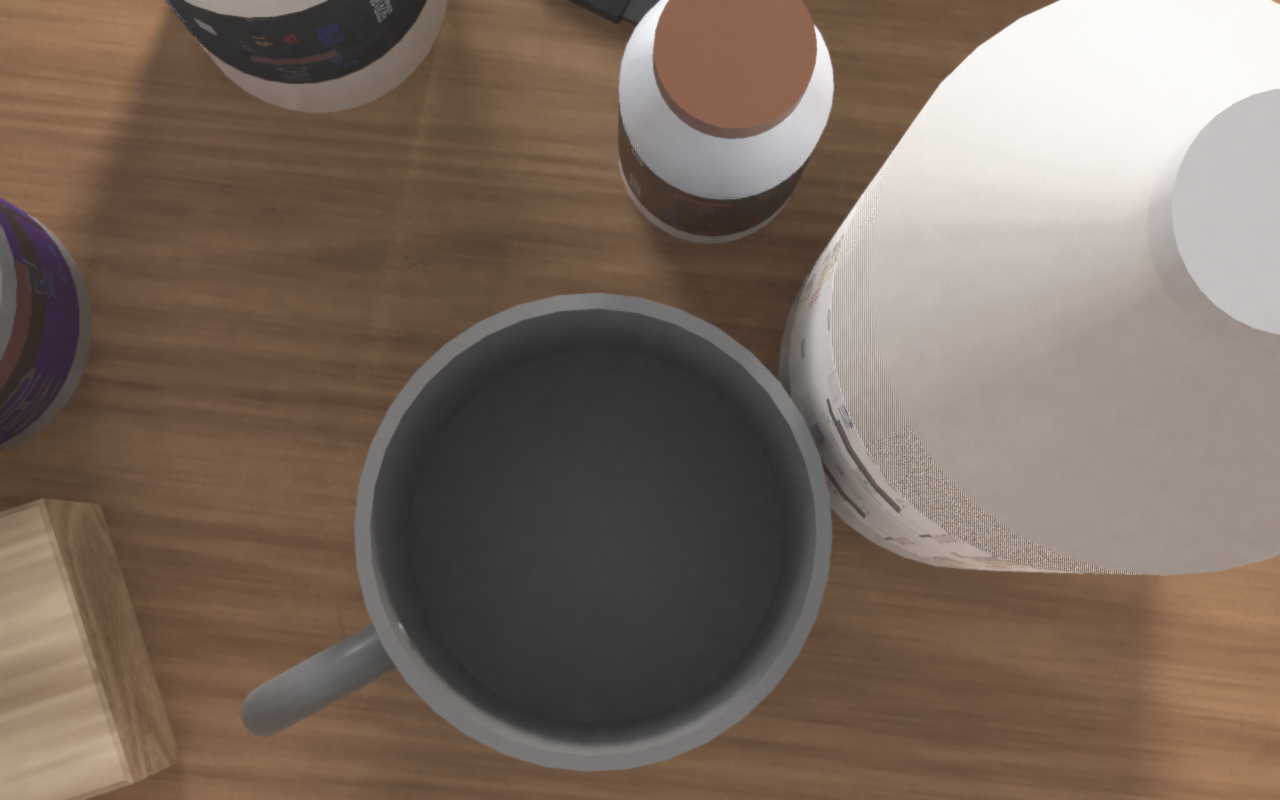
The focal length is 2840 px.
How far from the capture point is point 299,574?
25.44 inches

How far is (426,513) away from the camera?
0.643m

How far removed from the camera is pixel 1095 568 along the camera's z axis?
42.9 centimetres

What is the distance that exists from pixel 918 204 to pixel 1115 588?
258 millimetres

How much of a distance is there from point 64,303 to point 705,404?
14.5 cm

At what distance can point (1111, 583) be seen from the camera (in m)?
0.648

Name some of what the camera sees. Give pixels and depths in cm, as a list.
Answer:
- mug (581,538): 64.3 cm

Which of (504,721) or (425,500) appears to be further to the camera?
(425,500)

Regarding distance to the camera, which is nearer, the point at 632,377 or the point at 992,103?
the point at 992,103

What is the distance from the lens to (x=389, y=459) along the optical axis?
552mm

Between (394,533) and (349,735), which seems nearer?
(394,533)

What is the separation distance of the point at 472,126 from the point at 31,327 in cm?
12.1

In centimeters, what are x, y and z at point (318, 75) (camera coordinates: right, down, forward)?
(-6.8, -6.9, 60.4)

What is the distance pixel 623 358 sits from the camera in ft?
2.118

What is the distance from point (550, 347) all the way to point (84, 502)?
0.116 m

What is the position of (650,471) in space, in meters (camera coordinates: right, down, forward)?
(0.002, 0.016, 0.644)

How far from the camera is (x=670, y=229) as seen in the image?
0.643m

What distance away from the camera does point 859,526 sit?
2.060ft
